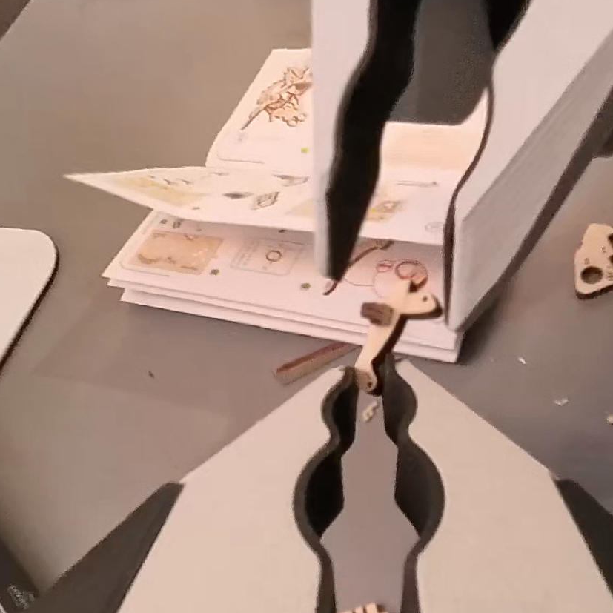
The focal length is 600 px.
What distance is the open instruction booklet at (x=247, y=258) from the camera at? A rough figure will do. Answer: 27cm
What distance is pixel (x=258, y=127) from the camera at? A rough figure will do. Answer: 34cm
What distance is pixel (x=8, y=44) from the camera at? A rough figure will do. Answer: 50cm
